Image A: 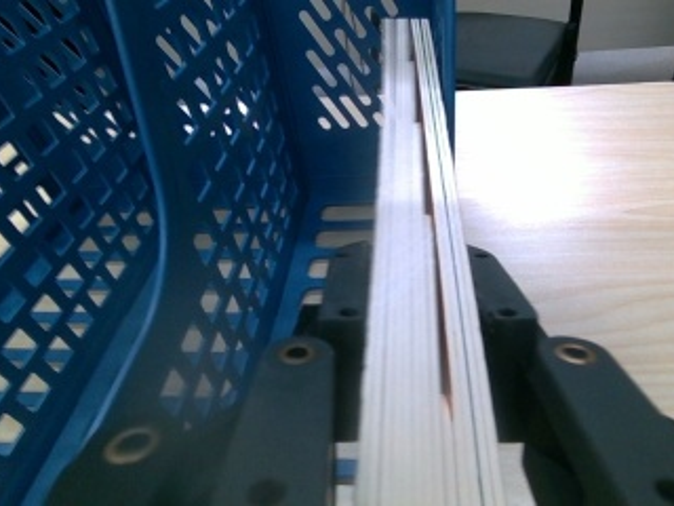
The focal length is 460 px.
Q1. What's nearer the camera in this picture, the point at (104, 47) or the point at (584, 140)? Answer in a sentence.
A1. The point at (104, 47) is the nearer one.

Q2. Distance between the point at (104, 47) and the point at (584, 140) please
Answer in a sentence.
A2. It's about 12 inches.

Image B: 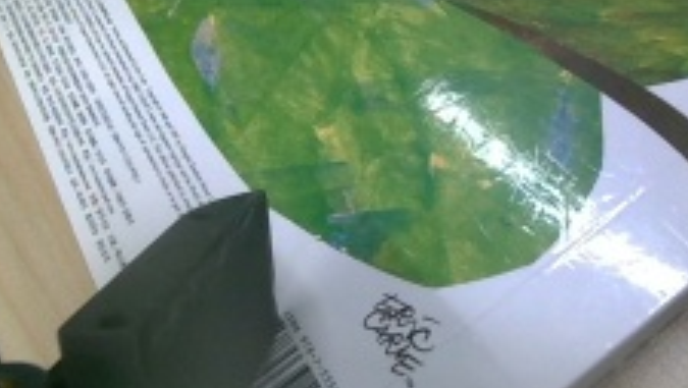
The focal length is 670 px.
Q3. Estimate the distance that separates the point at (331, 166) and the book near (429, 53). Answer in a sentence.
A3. My estimate is 1 inch.

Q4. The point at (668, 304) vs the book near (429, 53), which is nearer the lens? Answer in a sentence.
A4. The point at (668, 304) is closest.

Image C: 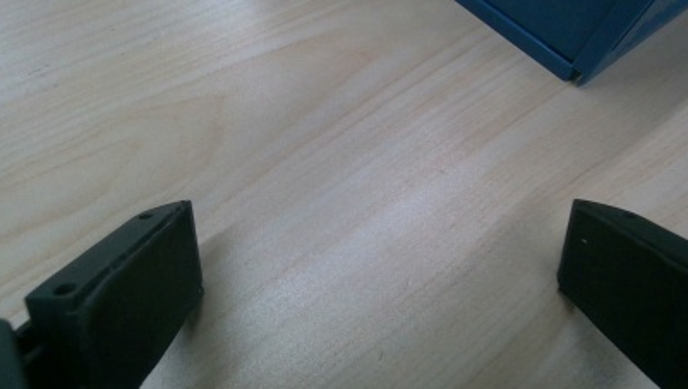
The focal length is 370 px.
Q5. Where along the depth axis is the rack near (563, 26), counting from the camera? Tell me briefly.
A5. 5 inches.

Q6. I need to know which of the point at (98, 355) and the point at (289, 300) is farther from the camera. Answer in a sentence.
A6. I'd go with the point at (289, 300).

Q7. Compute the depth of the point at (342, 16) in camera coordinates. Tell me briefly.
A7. Maybe 6 inches.

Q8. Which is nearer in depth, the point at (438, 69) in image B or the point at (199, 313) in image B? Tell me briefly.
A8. Should be the point at (199, 313) in image B.

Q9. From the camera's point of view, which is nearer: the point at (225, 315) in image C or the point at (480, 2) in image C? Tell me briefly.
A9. The point at (225, 315) in image C, I think.

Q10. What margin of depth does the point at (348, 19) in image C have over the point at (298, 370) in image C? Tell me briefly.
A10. 2 inches farther.

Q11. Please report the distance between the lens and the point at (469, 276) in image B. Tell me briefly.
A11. 4 inches or so.

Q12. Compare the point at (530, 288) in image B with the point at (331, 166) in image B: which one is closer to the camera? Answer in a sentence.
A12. That's the point at (530, 288) in image B.

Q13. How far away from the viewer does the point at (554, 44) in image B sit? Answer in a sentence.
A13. It's roughly 4 inches from the lens.

